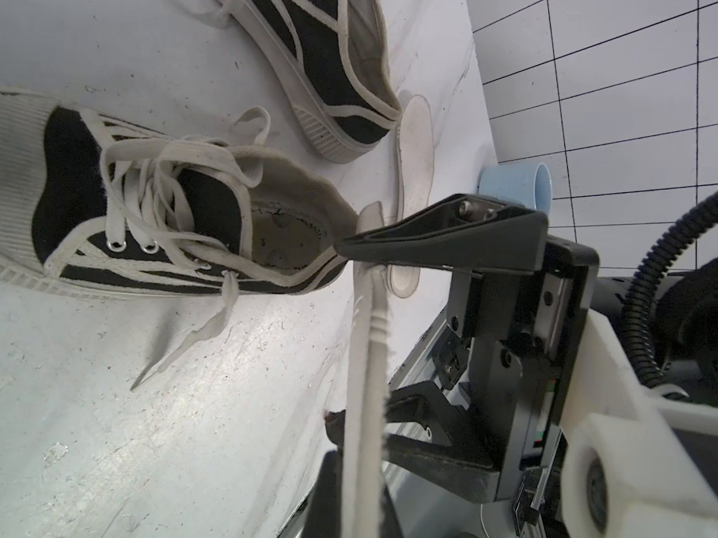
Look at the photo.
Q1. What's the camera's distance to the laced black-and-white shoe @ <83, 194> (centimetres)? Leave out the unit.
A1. 16.5

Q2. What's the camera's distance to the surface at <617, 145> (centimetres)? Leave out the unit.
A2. 56.6

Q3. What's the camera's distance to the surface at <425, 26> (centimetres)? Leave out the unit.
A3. 46.2

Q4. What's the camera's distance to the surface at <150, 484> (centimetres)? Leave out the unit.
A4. 23.3

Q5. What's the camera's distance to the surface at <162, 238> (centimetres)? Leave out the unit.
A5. 16.4

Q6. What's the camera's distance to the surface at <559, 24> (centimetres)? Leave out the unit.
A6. 54.4

